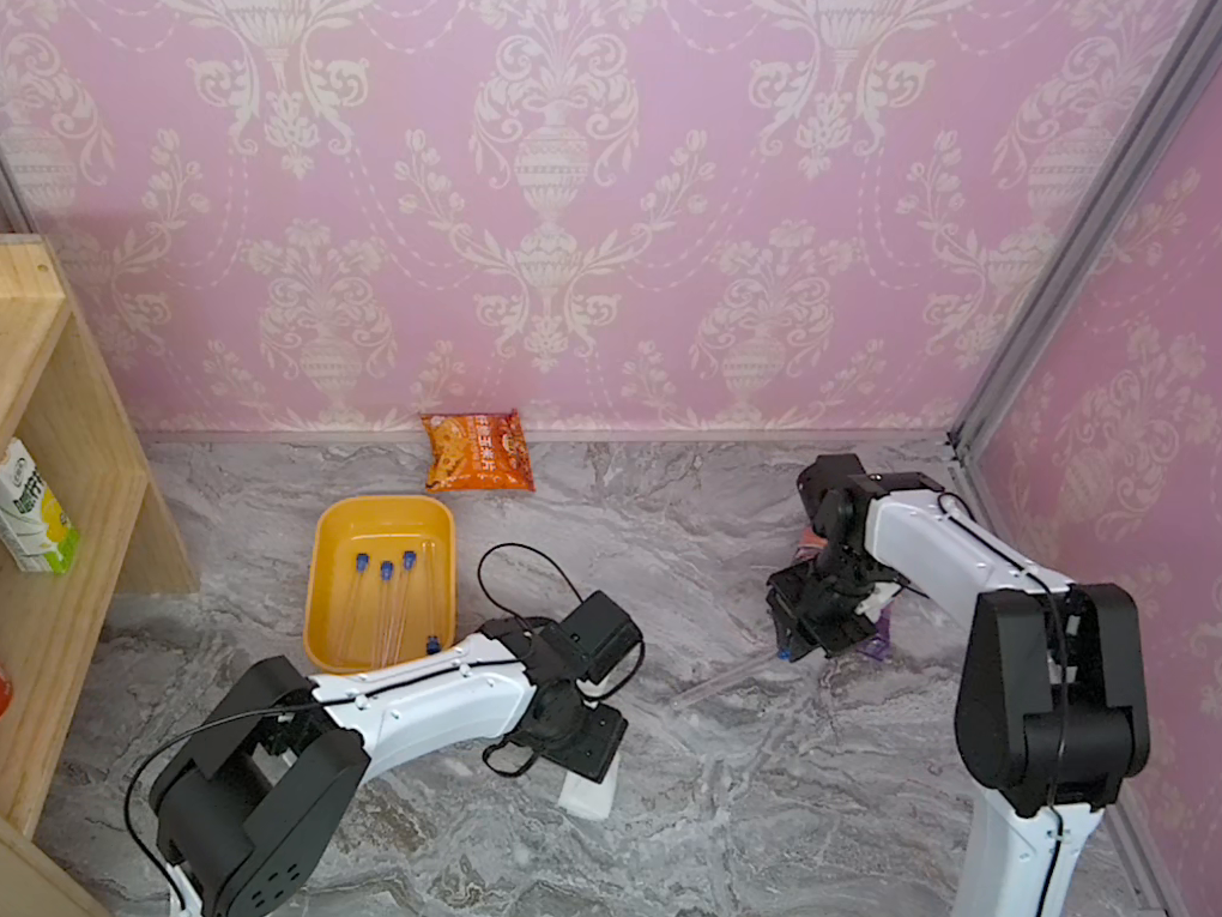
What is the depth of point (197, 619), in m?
1.048
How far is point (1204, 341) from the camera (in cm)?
87.4
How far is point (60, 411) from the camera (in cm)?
83.8
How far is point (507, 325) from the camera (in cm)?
111.9
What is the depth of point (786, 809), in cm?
90.3
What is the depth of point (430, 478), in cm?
114.4
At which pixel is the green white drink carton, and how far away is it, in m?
(40, 538), 0.786 m
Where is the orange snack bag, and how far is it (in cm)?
(487, 450), 116.6 cm
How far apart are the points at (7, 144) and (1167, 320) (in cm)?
122.7
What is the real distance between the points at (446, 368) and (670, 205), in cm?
35.2
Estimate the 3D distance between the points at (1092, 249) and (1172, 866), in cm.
66.0
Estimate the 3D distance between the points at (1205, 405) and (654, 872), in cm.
70.0
